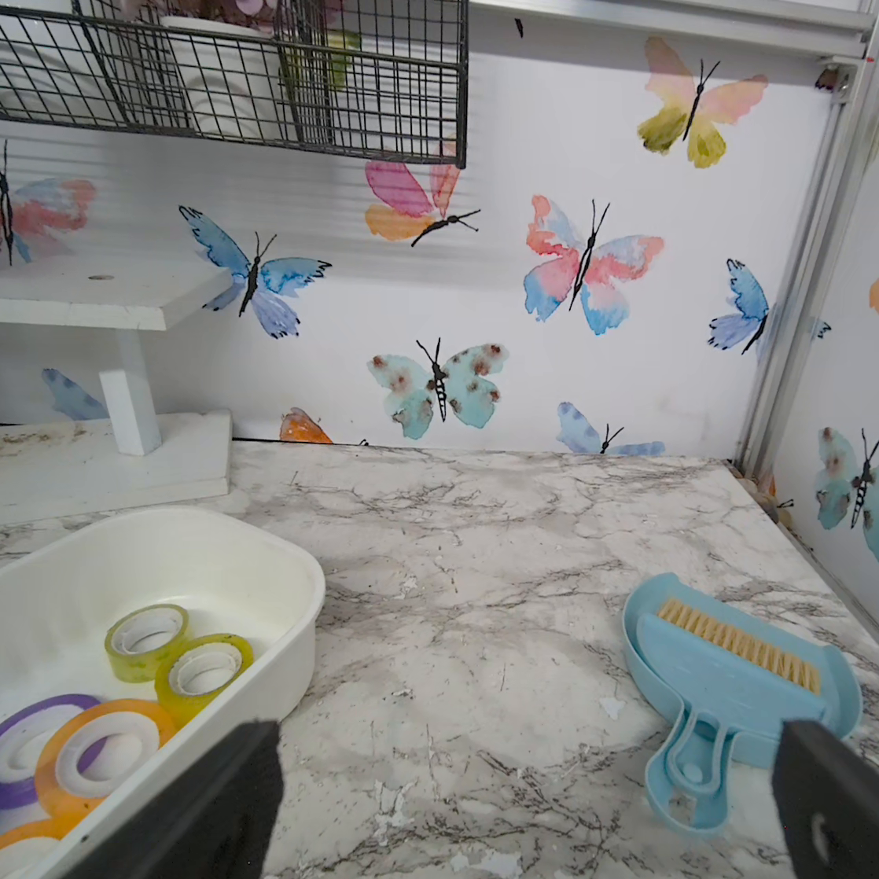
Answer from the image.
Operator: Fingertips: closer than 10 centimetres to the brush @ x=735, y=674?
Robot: No.
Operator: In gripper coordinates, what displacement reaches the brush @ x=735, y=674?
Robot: 13.4 centimetres right, 16.9 centimetres down, 17.3 centimetres forward.
